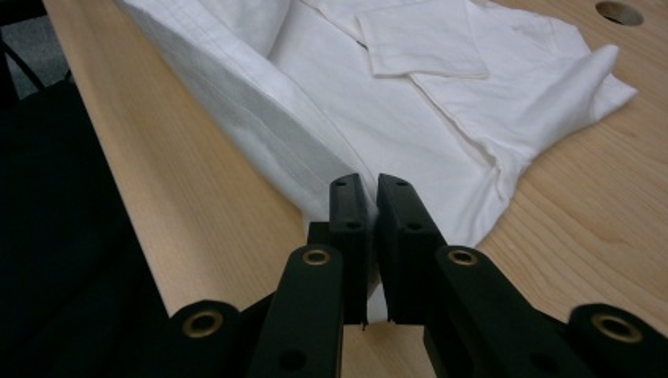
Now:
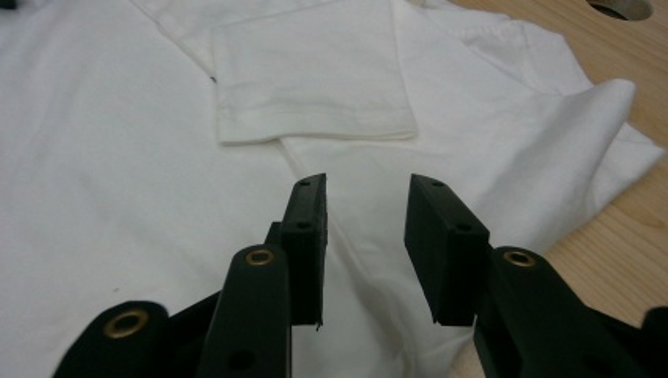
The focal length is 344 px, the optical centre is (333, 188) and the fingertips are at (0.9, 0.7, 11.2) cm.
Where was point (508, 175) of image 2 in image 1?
[543, 96]
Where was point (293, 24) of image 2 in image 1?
[406, 13]
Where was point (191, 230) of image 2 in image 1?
[367, 115]
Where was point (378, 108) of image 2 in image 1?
[464, 61]
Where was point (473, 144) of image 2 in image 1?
[522, 82]
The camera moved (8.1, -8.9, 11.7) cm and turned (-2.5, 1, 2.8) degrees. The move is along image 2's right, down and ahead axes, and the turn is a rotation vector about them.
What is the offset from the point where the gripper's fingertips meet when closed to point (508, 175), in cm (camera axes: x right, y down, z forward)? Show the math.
Match in image 1: (543, 96)
Lens distortion: small
Without the rotation = (543, 96) rotated by (2.5, -1, -2.8) degrees = (532, 71)
Parallax in y = 71 - 175 = -104 px
Pixels from centre = 71 - 188 = -117 px
Depth = (focal length * move down - pixels from centre * move ahead) / parallax = (344 * (-8.9) - (-117) * 11.7) / (-104) = (-3061.6 - (-1368.9)) / (-104) = -1692.7 / (-104) = 16.3 cm
Right of the camera = (x - centre x) * depth / focal length = (508 - 333) * 16.3 / 344 = 8.3 cm
Down from the camera = (y - centre y) * depth / focal length = (175 - 188) * 16.3 / 344 = -0.6 cm
From the fingertips = (right, down, depth) - fingertips = (8.3, -0.6, 16.3) - (0.9, 0.7, 11.2) = (7.4, -1.3, 5.1) cm
If I closed now, would that point be between the fingertips? no
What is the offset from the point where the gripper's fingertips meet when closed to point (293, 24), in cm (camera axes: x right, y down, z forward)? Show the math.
Match in image 1: (406, 13)
Lens distortion: small
Without the rotation = (406, 13) rotated by (2.5, -1, -2.8) degrees = (392, -9)
Parallax in x = 392 - 293 = 99 px
Pixels from centre = 392 - 333 = 59 px
Depth = (focal length * move right - pixels from centre * move ahead) / parallax = (344 * 8.1 - 59 * 11.7) / 99 = (2786.4 - 690.3) / 99 = 2096.1 / 99 = 21.2 cm
Right of the camera = (x - centre x) * depth / focal length = (293 - 333) * 21.2 / 344 = -2.5 cm
Down from the camera = (y - centre y) * depth / focal length = (24 - 188) * 21.2 / 344 = -10.1 cm
From the fingertips = (right, down, depth) - fingertips = (-2.5, -10.1, 21.2) - (0.9, 0.7, 11.2) = (-3.4, -10.8, 10.0) cm
If I closed now, would that point be between the fingertips? no
